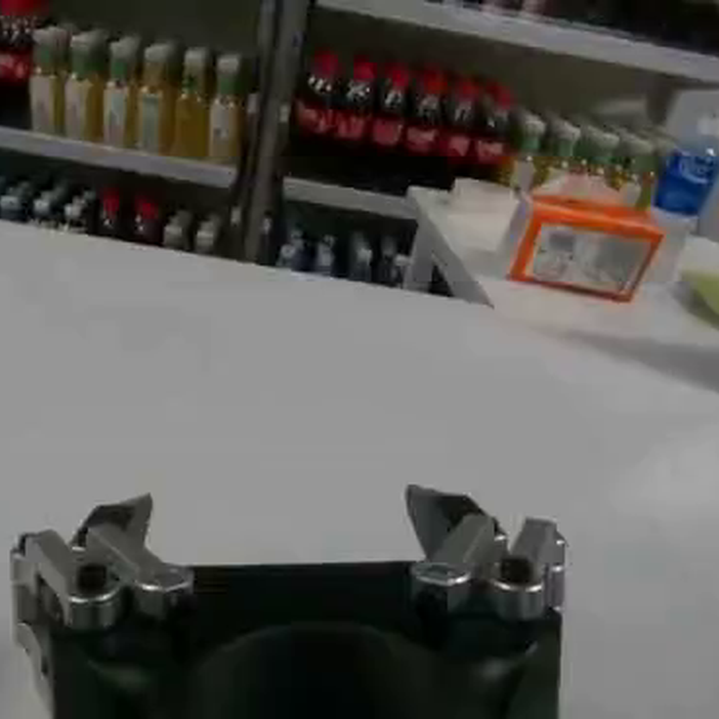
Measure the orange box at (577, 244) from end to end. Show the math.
True size: about 15.9 cm
Edges: (508, 230), (652, 260)
Size in the image = sqrt((652 - 508)^2 + (260 - 230)^2) = 147 px
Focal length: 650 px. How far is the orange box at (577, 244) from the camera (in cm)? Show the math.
Distance from the camera = focal length * true size / size in the image = 650 * 15.9 / 147 = 70.3 cm
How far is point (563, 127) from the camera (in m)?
1.29
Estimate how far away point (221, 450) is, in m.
0.36
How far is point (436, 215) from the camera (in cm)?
99.4
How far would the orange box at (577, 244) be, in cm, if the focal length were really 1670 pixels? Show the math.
Distance from the camera = focal length * true size / size in the image = 1670 * 15.9 / 147 = 180.6 cm
